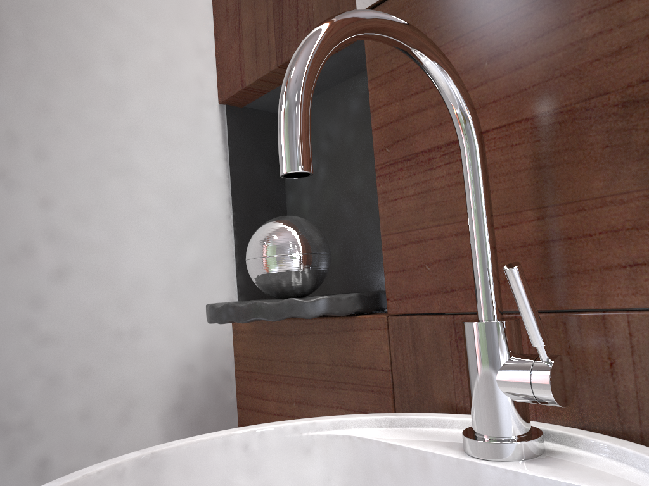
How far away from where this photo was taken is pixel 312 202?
85 cm

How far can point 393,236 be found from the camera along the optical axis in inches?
22.1

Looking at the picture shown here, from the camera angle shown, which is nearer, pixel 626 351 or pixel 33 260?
pixel 626 351

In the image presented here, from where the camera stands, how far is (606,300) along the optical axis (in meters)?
0.40

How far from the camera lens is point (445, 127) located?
51cm

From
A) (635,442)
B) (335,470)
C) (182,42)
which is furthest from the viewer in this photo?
(182,42)

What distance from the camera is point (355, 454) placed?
0.49 meters

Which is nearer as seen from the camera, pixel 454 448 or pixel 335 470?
pixel 454 448

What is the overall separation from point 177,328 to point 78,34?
1.32ft

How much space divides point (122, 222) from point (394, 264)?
14.7 inches

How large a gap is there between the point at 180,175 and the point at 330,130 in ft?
0.73

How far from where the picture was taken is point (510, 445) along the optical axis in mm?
384

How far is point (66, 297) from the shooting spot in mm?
674

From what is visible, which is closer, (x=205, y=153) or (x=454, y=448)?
(x=454, y=448)

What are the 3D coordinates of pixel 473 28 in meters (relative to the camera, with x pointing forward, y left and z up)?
(0.49, -0.13, 0.19)

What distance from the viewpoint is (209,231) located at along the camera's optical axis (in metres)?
0.81

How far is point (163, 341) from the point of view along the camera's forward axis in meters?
0.74

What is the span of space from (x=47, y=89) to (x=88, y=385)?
14.3 inches

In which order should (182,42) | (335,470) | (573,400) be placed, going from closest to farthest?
(573,400), (335,470), (182,42)

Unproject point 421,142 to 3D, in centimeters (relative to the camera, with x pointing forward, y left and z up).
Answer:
(53, -9, 10)

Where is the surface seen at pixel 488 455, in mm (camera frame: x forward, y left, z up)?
(390, -114, -147)

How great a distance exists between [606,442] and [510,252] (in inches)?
6.1

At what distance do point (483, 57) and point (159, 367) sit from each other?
0.54m
